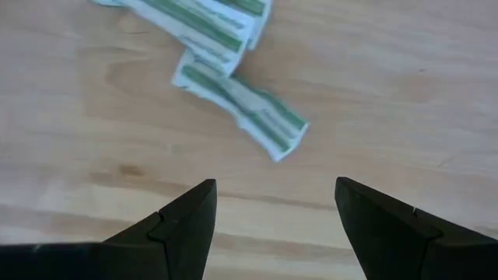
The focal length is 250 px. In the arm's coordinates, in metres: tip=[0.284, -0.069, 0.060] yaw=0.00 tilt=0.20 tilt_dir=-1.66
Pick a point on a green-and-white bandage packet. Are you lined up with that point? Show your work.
Green-and-white bandage packet: pixel (270, 121)
Going straight down, the gripper lands at: (268, 125)
Error right in the image ≈ 0.001 m
Error up in the image ≈ 0.003 m
Image right, in the arm's axes = (cos(yaw), sin(yaw)) = (cos(0.00), sin(0.00)) = (1.000, 0.000)
Image up, in the arm's axes = (-sin(yaw), cos(yaw)) = (0.000, 1.000)
Move = error right × image right + error up × image up = 0.001 × (1.000, 0.000) + 0.003 × (0.000, 1.000) = (0.001, 0.003) m
New position = tip + move = (0.284, -0.069) + (0.001, 0.003) = (0.285, -0.066) m
Distance to move = √(0.001² + 0.003²) = 0.003 m
Lined up (within 0.02 m)? 0.003 < 0.02, so yes
